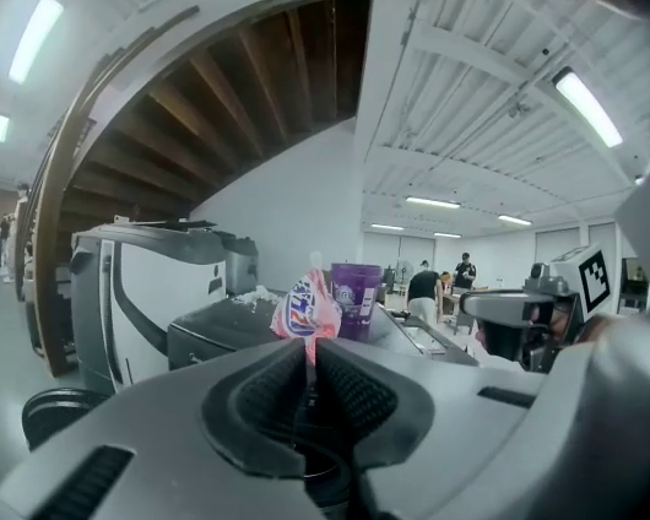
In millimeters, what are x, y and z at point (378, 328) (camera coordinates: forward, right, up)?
(517, 155, -197)

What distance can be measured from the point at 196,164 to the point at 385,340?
175.5cm

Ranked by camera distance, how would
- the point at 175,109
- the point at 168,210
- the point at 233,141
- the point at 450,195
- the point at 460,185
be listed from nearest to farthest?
1. the point at 175,109
2. the point at 233,141
3. the point at 168,210
4. the point at 460,185
5. the point at 450,195

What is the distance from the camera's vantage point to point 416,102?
1.382 meters

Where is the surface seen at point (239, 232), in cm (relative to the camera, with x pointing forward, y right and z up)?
(169.9, -84.1, 27.0)

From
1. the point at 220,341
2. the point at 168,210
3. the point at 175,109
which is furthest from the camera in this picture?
the point at 168,210

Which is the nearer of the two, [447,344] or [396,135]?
[447,344]

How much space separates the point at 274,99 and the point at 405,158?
210.4 cm

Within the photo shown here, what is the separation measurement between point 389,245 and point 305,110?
481.1cm

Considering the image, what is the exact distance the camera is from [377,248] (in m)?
5.542

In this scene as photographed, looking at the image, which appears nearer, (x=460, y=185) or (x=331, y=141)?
(x=331, y=141)

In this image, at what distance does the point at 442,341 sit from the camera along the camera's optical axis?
1147mm

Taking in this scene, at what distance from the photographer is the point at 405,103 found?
1429 mm

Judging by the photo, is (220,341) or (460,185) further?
(460,185)

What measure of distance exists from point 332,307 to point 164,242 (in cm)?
60.1

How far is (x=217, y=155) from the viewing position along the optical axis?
4.053ft

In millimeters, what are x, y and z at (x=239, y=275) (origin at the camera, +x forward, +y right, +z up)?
(1235, -605, -114)

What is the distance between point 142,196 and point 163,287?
1366 mm

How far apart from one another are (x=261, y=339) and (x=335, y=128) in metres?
2.020

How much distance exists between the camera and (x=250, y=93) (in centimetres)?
92.4

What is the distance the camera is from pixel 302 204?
172.5 cm

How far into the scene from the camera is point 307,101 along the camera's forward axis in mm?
1180

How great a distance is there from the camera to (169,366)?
31.8 cm
